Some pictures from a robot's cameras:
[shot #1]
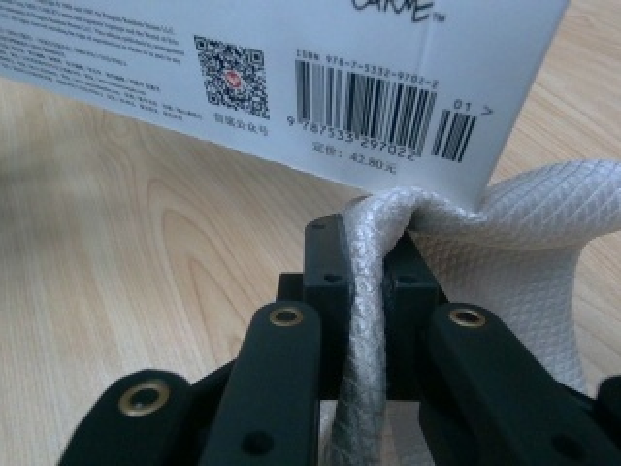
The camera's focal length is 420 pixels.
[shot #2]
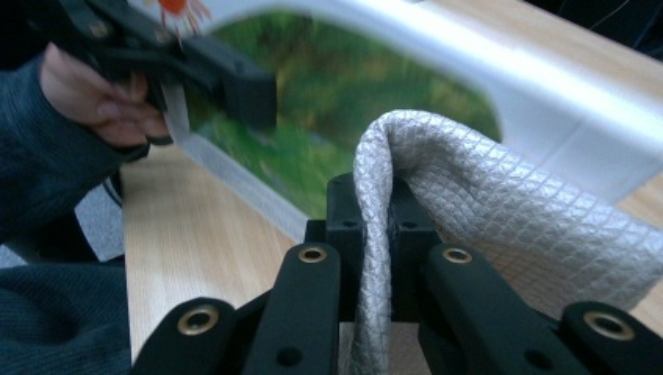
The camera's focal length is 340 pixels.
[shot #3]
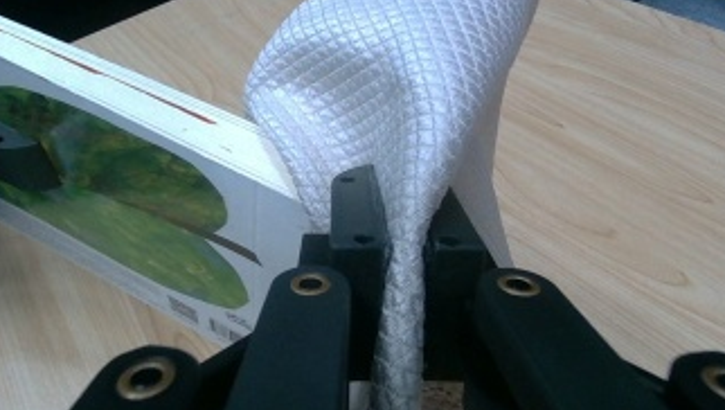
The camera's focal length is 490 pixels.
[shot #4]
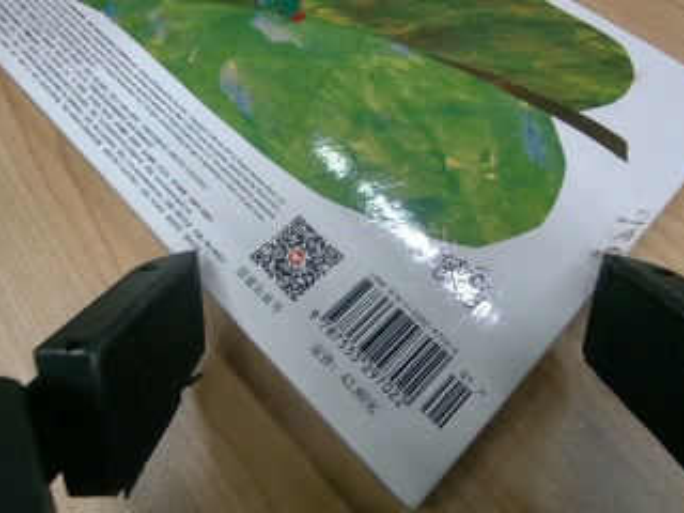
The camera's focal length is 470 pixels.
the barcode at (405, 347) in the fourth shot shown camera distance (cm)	8.7
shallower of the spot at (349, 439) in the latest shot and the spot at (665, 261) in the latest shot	spot at (349, 439) in the latest shot
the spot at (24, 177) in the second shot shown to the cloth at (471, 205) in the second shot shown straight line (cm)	29.0
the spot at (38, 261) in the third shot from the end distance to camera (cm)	42.1
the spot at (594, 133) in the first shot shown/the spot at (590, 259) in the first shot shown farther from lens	spot at (594, 133) in the first shot shown
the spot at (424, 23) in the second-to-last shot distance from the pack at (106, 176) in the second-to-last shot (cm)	11.1
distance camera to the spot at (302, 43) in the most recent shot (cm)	12.7
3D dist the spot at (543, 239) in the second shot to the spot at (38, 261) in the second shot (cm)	54.3
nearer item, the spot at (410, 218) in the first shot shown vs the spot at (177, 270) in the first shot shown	spot at (410, 218) in the first shot shown
